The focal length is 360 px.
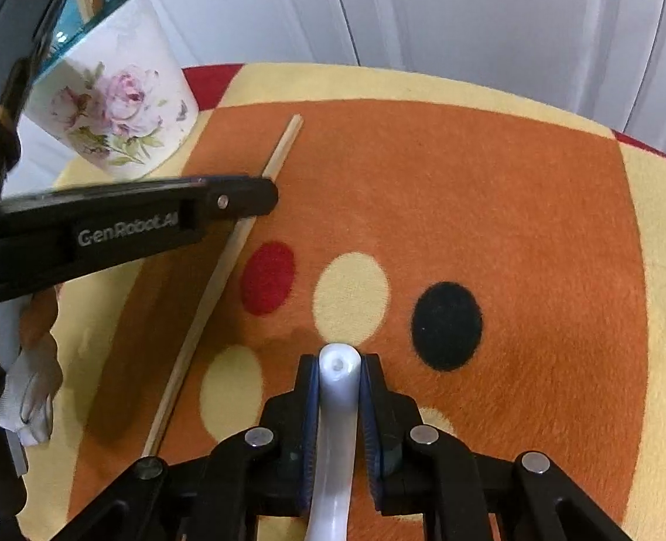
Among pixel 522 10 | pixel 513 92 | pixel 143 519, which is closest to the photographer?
pixel 143 519

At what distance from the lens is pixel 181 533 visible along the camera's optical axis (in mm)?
61

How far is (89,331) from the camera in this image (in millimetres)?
181

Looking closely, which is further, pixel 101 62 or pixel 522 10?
pixel 522 10

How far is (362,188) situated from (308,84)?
0.106m

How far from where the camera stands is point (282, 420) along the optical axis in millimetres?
87

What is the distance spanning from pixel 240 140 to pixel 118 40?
10.4cm

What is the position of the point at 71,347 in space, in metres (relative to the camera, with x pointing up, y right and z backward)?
(-0.048, -0.165, -0.180)

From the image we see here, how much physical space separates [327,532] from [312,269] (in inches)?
4.21

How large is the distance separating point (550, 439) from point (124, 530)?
0.130 m

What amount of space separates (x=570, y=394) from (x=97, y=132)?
280 millimetres

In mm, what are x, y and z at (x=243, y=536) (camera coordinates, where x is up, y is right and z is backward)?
(-47, -16, -49)

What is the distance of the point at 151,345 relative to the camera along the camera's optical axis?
16.3 cm

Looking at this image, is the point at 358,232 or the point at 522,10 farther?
the point at 522,10

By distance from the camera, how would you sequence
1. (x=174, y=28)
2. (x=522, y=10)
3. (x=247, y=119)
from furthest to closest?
1. (x=174, y=28)
2. (x=522, y=10)
3. (x=247, y=119)

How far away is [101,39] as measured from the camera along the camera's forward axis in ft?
0.451

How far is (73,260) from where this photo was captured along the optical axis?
0.072 m

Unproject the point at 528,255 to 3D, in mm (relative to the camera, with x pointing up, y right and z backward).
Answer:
(6, 81, -134)

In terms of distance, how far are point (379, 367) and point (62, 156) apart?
0.718 meters

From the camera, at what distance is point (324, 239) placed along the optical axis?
6.40 inches

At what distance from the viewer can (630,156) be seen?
136 mm

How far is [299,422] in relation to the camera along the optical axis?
0.278 ft

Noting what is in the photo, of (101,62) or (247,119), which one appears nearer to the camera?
(101,62)
